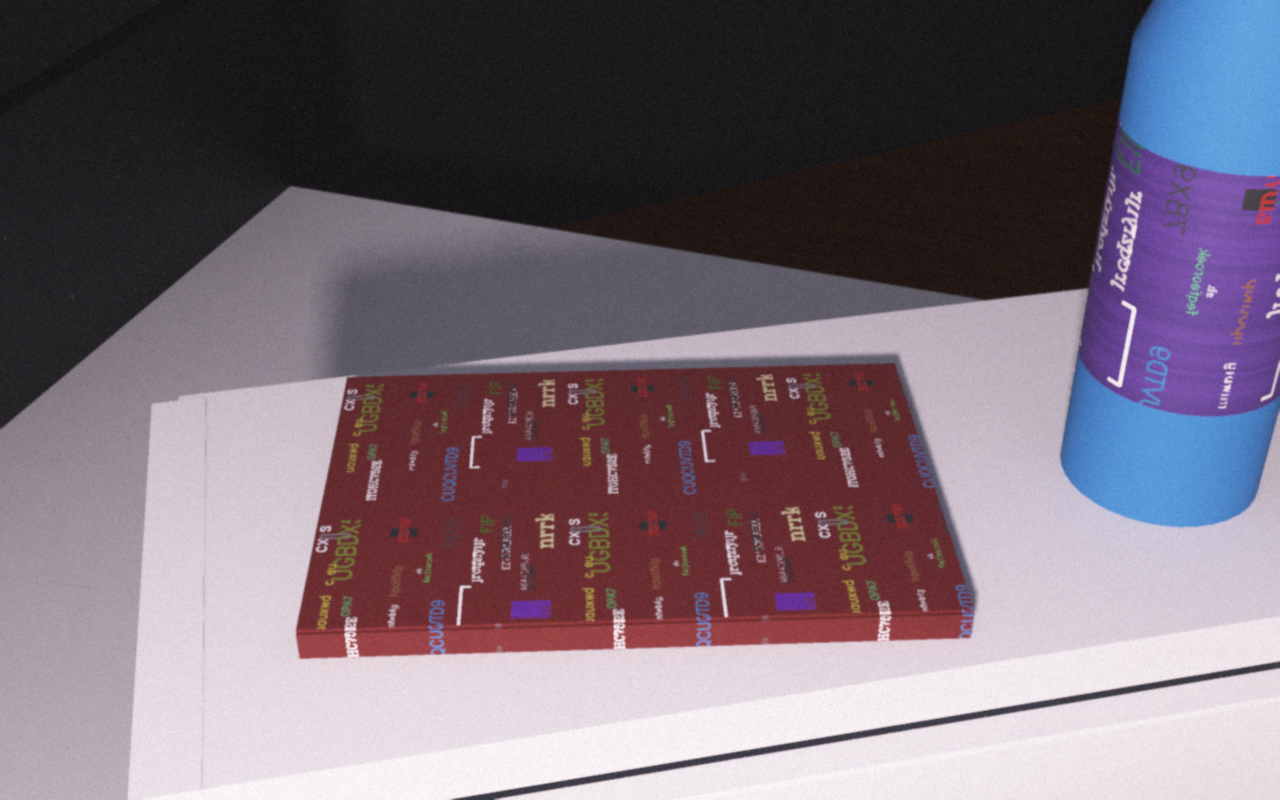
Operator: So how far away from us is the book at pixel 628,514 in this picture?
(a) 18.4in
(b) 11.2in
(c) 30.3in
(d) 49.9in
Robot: a
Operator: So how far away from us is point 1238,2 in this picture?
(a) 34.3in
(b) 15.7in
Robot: b
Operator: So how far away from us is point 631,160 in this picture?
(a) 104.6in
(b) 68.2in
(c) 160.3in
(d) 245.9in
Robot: a
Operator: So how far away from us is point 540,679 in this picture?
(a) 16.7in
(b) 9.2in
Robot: a
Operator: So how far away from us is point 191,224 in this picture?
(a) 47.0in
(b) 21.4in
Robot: a
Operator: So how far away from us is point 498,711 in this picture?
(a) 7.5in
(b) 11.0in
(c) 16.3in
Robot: c
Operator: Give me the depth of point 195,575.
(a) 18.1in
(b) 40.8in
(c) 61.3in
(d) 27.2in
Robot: a
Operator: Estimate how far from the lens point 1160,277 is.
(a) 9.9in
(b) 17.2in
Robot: b
